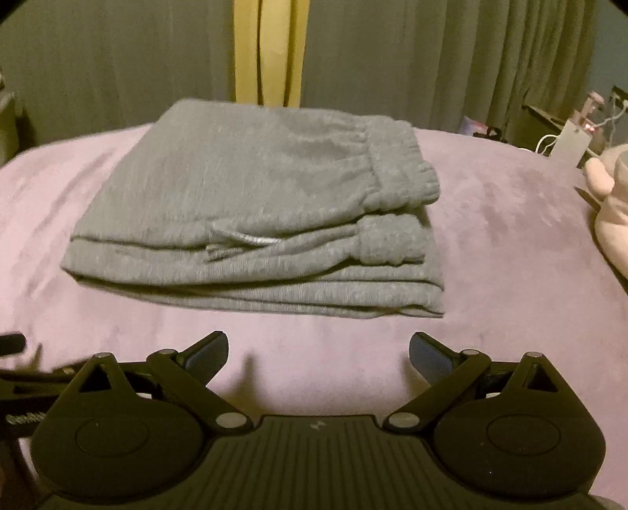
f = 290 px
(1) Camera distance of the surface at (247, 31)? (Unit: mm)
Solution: 802
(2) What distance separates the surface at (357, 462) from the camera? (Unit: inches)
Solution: 2
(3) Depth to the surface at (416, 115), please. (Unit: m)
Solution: 1.04
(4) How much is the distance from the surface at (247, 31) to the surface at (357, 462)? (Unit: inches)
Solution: 48
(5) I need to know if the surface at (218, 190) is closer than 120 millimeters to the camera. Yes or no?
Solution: No
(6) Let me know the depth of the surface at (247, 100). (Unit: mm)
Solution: 1006
